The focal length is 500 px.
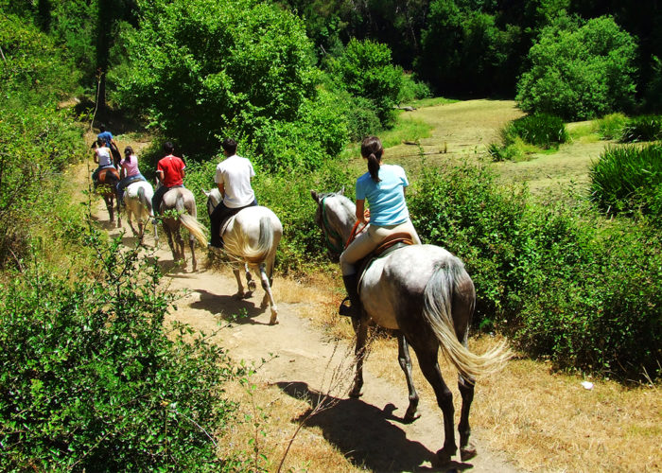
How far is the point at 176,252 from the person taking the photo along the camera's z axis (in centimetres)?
1100

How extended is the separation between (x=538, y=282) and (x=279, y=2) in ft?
197

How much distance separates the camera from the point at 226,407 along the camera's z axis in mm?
4090

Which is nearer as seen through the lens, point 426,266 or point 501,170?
point 426,266

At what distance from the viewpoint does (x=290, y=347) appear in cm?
725

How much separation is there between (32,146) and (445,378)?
24.1 ft

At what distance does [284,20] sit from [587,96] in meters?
18.8

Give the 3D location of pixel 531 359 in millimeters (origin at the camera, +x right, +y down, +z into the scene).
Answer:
(2701, 1654, 6738)

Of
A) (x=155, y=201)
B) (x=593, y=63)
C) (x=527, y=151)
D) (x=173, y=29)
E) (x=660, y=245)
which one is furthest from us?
(x=593, y=63)

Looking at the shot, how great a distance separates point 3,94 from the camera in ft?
36.9

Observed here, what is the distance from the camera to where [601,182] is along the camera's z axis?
10992 millimetres

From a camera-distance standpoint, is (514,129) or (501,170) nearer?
(501,170)

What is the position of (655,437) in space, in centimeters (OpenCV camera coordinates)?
(315, 195, 484)

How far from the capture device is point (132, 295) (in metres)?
4.28

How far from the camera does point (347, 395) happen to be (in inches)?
237

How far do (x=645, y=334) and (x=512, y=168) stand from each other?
44.9 ft

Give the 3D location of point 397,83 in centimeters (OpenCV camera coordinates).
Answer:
(484, -1109, 3622)

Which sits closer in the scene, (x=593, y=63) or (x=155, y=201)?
(x=155, y=201)

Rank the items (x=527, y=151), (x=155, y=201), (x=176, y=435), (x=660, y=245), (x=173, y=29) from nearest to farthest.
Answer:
1. (x=176, y=435)
2. (x=660, y=245)
3. (x=155, y=201)
4. (x=173, y=29)
5. (x=527, y=151)

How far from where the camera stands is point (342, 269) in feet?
18.5

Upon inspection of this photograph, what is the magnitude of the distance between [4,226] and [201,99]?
9873mm

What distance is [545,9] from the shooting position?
47812mm

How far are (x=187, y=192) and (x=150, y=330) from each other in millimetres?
6607
